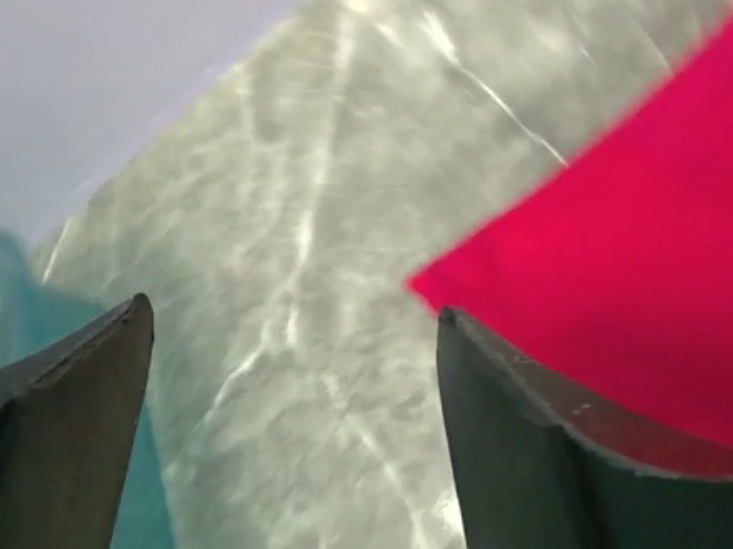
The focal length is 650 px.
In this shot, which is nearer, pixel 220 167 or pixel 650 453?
pixel 650 453

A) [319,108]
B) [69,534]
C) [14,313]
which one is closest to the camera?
[69,534]

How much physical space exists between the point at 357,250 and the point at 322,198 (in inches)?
1.30

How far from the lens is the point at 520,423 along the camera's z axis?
9.2 cm

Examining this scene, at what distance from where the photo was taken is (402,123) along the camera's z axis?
284 mm

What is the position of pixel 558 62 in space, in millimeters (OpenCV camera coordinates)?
(73, -81, 250)

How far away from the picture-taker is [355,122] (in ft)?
0.977

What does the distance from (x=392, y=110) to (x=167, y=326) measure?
0.165 meters

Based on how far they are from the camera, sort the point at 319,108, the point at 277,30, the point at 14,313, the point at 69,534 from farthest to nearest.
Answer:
1. the point at 277,30
2. the point at 319,108
3. the point at 14,313
4. the point at 69,534

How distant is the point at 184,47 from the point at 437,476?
24.5 centimetres

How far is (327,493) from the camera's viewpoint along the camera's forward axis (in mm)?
276

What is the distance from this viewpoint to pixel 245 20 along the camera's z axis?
0.332 meters

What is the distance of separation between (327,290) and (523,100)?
11.5 centimetres

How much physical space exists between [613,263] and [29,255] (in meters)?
0.374

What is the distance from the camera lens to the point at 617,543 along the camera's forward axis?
6.4 centimetres

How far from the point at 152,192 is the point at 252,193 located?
0.080 m

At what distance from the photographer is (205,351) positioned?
0.326m

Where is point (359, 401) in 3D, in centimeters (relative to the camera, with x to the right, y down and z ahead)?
(-0.4, 5.3, 27.4)

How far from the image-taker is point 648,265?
220mm

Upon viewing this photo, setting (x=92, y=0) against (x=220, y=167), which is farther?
(x=220, y=167)

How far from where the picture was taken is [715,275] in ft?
0.684

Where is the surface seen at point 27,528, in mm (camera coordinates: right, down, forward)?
(-47, 35, 88)

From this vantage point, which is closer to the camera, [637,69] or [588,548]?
[588,548]
